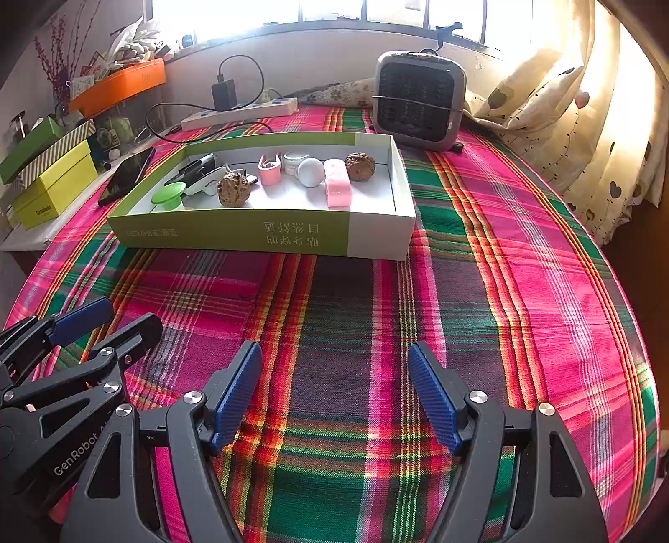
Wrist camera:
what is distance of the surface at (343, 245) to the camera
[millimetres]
The depth of the surface at (343, 245) is 156mm.
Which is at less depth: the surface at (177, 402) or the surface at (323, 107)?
The surface at (177, 402) and the surface at (323, 107) differ in depth, and the closer of them is the surface at (177, 402).
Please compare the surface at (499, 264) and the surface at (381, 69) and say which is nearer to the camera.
Looking at the surface at (499, 264) and the surface at (381, 69), what sits nearer the lens is the surface at (499, 264).
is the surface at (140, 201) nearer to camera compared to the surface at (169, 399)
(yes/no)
No
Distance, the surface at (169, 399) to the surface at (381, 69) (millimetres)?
The 3D distance between the surface at (169, 399) and the surface at (381, 69) comes to 383mm.
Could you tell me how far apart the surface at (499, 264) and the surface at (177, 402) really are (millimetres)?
The segment joining the surface at (499, 264) and the surface at (177, 402) has a length of 205mm.
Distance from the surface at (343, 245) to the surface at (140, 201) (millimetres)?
The Euclidean distance from the surface at (140, 201) to the surface at (343, 245) measures 203mm.
